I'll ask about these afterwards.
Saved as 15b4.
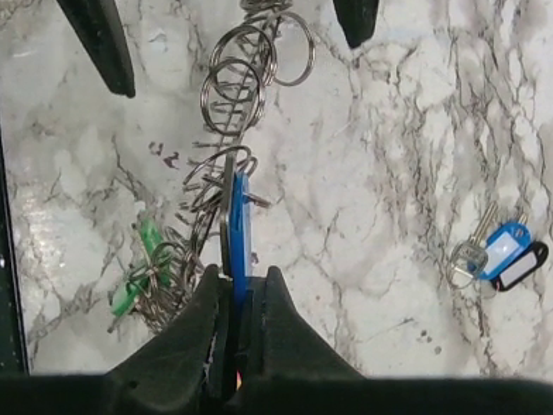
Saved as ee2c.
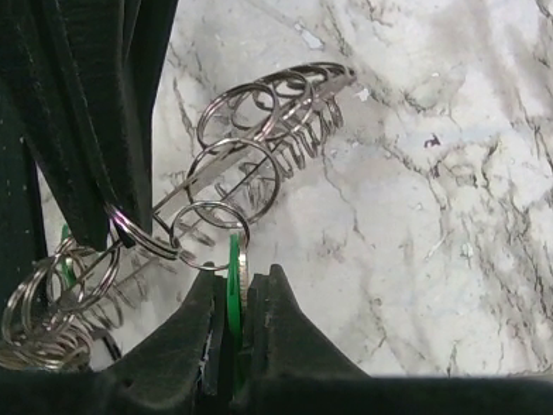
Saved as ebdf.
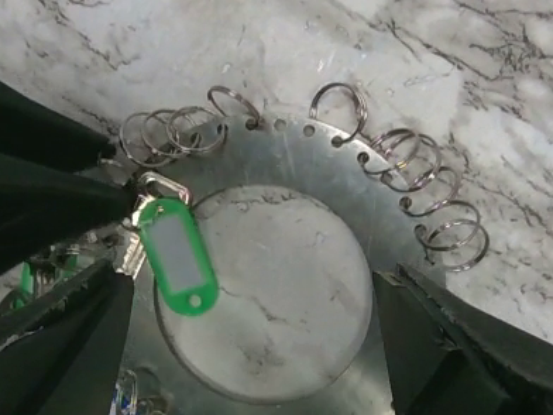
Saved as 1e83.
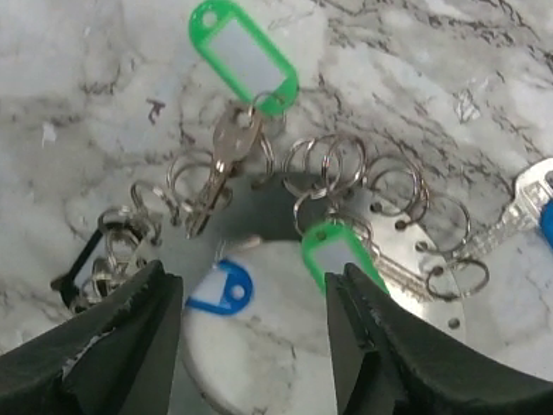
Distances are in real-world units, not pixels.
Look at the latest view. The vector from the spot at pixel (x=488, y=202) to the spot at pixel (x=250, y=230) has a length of 4 inches.
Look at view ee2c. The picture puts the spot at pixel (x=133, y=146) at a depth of 4 inches.
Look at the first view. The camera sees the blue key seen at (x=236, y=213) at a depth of 5 inches.
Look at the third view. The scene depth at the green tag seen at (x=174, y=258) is 9 inches.
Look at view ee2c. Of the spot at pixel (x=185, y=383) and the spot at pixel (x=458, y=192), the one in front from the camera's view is the spot at pixel (x=185, y=383).
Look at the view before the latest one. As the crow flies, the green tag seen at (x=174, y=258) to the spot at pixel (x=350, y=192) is 3 inches.
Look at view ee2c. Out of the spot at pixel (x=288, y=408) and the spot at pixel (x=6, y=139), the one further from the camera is the spot at pixel (x=6, y=139).
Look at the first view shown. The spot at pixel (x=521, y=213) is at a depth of 15 inches.
